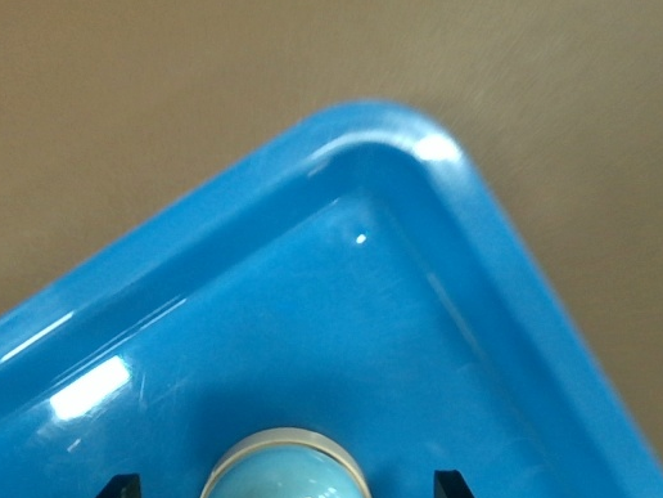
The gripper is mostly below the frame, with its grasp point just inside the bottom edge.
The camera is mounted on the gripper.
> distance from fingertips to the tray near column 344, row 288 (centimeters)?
Approximately 7cm.
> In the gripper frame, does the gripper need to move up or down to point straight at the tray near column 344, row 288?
Up.
